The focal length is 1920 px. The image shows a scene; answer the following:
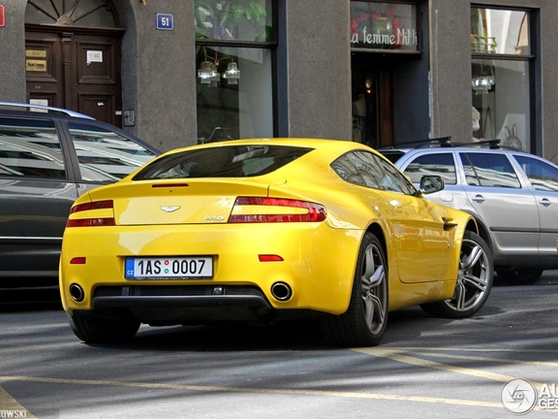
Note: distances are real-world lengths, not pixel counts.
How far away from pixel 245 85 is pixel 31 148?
43.1 feet

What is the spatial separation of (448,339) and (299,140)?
1.74 m

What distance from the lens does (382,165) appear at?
14063mm

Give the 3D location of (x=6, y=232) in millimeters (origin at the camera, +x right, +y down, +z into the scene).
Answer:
(-2256, 188, 15885)

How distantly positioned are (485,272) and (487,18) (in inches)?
722

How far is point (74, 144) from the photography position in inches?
665

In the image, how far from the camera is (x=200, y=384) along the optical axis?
385 inches

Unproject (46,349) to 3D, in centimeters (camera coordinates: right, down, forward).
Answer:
(-150, 90, 1239)

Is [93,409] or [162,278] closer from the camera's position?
[93,409]

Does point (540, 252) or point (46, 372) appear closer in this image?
point (46, 372)

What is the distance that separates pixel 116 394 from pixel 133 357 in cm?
231

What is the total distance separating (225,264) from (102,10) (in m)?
16.4

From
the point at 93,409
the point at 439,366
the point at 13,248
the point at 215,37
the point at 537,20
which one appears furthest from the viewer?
the point at 537,20

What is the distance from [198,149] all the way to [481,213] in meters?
7.18

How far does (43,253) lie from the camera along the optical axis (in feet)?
52.9

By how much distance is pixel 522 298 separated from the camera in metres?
17.8

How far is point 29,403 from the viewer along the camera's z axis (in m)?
8.91

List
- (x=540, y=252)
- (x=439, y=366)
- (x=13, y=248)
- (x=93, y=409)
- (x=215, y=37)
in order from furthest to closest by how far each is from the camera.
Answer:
(x=215, y=37) > (x=540, y=252) > (x=13, y=248) > (x=439, y=366) > (x=93, y=409)

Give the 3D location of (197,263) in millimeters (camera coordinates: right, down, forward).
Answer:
(-485, 319, 11393)

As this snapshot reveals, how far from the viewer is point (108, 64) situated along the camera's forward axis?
27456 millimetres

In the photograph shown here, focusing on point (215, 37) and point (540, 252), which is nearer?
point (540, 252)

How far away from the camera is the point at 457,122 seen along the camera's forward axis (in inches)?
1275

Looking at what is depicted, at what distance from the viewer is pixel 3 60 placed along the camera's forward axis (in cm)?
2511
